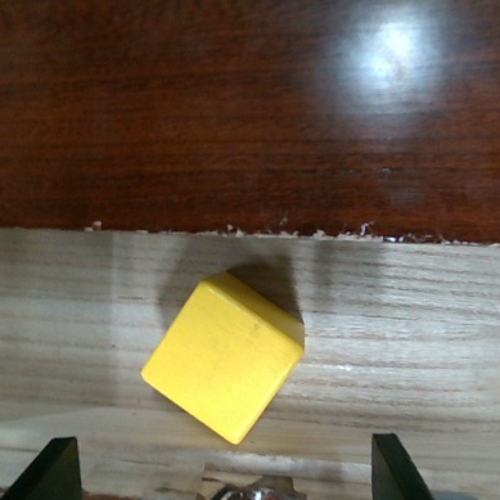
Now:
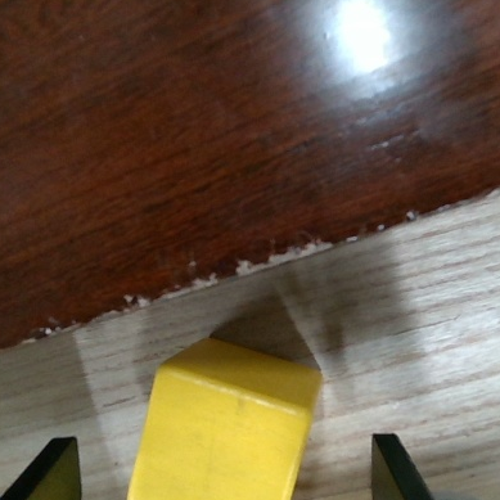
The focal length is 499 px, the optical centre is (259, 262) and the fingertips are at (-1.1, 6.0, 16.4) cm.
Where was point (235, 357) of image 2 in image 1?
[250, 293]
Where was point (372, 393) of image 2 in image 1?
[335, 354]
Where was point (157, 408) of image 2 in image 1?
[190, 310]
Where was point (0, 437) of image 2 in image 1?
[18, 294]
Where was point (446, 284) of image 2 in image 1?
[418, 293]
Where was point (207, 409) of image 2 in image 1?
[229, 324]
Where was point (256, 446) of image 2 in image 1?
[256, 361]
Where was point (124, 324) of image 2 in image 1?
[159, 238]
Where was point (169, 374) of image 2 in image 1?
[207, 289]
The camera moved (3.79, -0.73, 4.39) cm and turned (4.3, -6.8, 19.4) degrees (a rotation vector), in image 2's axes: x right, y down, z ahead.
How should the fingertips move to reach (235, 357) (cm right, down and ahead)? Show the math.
In image 1: (250, 293)
Lens distortion: small
With the camera's turn undone = (250, 293) rotated by (-4.3, 6.8, -19.4) degrees = (326, 322)
Disparity in x = 326 - 235 = 91 px
Pixels from centre = 326 - 259 = 67 px
Depth = (focal length * move right - pixels from centre * move ahead) / disparity = (499 * 3.79 - 67 * 4.39) / 91 = (1891.21 - 294.13) / 91 = 1597.08 / 91 = 17.6 cm
Right of the camera = (x - centre x) * depth / focal length = (235 - 259) * 17.6 / 499 = -0.8 cm
Down from the camera = (y - centre y) * depth / focal length = (357 - 262) * 17.6 / 499 = 3.4 cm
From the fingertips = (right, down, depth) - fingertips = (-0.8, 3.4, 17.6) - (-1.1, 6.0, 16.4) = (0.3, -2.6, 1.2) cm
Between the fingers? no
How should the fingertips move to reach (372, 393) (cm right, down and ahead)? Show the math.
In image 1: (335, 354)
Lens distortion: small
With the camera's turn undone = (335, 354) rotated by (-4.3, 6.8, -19.4) degrees = (432, 354)
Disparity in x = 432 - 372 = 60 px
Pixels from centre = 432 - 259 = 173 px
Depth = (focal length * move right - pixels from centre * move ahead) / disparity = (499 * 3.79 - 173 * 4.39) / 60 = (1891.21 - 759.47) / 60 = 1131.74 / 60 = 18.9 cm
Right of the camera = (x - centre x) * depth / focal length = (372 - 259) * 18.9 / 499 = 4.3 cm
Down from the camera = (y - centre y) * depth / focal length = (393 - 262) * 18.9 / 499 = 5.0 cm
From the fingertips = (right, down, depth) - fingertips = (4.3, 5.0, 18.9) - (-1.1, 6.0, 16.4) = (5.4, -1.0, 2.5) cm
Between the fingers? no
